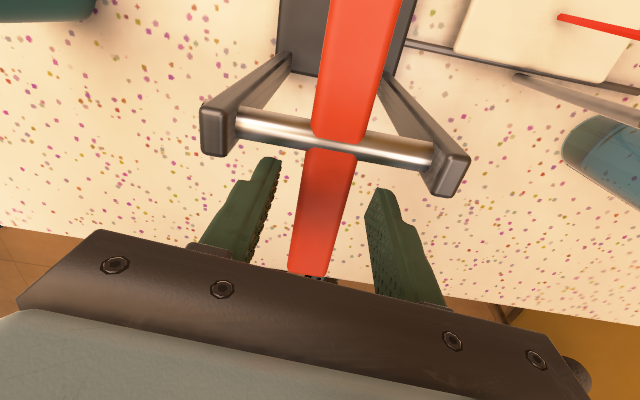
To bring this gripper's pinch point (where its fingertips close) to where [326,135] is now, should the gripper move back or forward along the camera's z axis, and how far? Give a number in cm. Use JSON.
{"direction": "back", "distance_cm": 2.2}

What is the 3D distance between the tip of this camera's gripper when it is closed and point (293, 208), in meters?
0.269

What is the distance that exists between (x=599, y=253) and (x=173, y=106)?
25.26 inches

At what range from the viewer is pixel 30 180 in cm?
41.0

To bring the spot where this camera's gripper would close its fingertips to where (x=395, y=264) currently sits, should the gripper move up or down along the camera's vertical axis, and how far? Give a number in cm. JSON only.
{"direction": "down", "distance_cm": 2.9}

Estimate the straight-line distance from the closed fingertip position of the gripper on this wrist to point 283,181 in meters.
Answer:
0.248

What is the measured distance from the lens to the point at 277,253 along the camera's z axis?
0.467m

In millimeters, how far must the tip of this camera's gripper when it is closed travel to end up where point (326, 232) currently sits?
25

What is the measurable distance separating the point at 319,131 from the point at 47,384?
0.113 m

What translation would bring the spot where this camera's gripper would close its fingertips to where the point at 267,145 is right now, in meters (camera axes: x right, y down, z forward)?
(-0.070, -0.064, 0.213)

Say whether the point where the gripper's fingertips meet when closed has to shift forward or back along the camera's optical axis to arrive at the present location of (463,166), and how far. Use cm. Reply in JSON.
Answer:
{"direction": "back", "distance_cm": 3.1}

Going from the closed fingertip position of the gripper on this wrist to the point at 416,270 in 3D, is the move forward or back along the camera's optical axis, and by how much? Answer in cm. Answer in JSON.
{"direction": "back", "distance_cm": 5.3}

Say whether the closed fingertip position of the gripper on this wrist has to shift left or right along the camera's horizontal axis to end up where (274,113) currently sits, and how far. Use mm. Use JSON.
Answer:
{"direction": "left", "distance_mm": 24}

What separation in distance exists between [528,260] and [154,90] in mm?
581

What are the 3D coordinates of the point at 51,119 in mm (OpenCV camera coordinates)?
(-336, -101, 359)

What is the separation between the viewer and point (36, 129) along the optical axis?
367 millimetres

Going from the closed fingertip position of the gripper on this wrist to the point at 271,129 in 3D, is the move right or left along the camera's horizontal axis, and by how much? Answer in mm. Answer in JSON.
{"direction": "left", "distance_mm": 25}

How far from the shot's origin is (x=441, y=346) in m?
0.061

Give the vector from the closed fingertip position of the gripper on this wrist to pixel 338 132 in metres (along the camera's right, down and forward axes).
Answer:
(0.006, -0.025, -0.023)

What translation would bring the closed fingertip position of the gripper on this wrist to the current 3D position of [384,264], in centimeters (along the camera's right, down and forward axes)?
(2.2, 3.0, -4.3)
